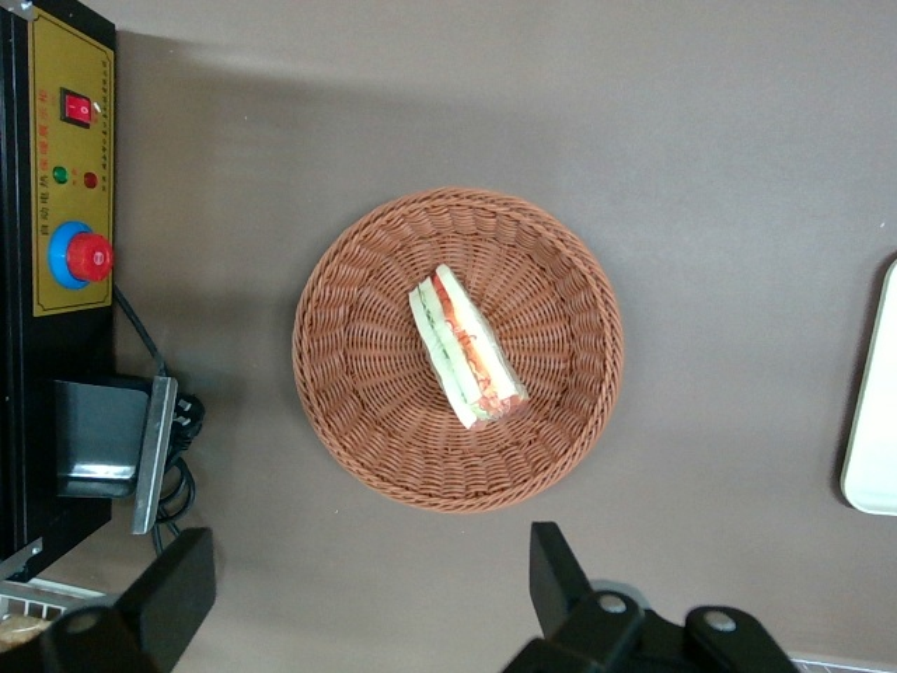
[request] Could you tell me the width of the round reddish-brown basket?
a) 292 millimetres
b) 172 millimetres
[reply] a
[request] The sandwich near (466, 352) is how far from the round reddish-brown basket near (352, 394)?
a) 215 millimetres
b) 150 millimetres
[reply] b
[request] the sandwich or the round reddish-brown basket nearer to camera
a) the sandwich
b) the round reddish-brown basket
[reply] a
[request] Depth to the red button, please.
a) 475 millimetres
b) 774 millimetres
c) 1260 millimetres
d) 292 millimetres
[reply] a
